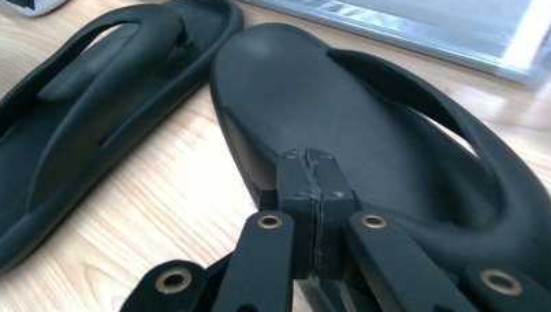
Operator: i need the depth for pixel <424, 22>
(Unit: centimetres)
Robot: 22.3 centimetres
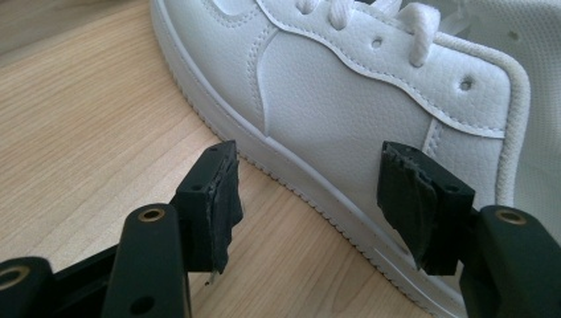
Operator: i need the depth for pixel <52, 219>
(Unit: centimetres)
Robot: 12.7 centimetres
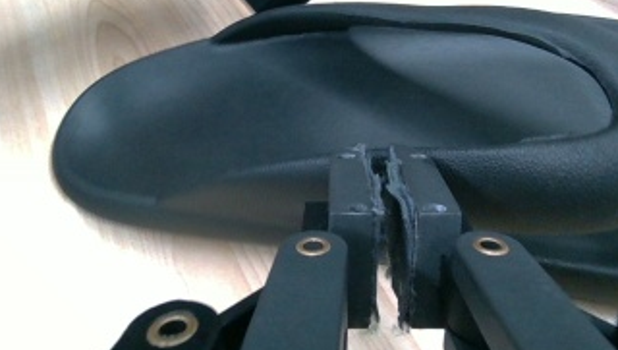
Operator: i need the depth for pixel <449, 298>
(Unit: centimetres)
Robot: 7.5 centimetres
